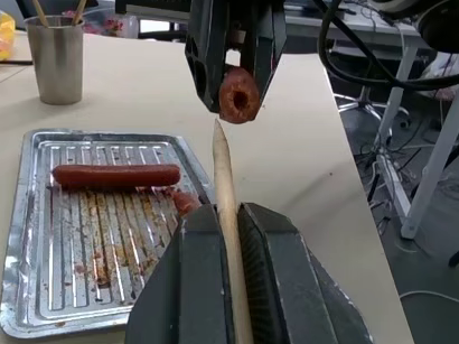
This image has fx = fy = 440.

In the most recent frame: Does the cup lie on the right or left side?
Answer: left
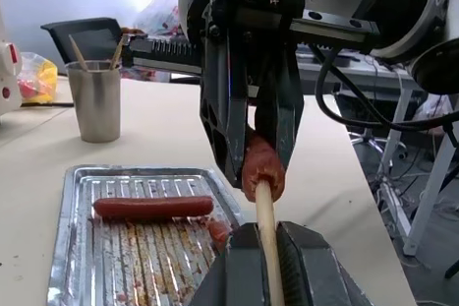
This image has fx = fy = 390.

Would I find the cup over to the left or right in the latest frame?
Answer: left
